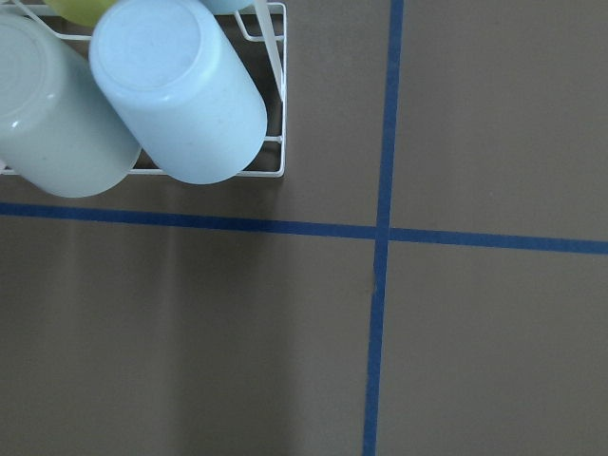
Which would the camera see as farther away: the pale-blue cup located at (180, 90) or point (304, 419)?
It's point (304, 419).
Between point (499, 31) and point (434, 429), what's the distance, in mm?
Looks like 305 millimeters.
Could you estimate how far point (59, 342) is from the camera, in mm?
Close to 339 millimeters.
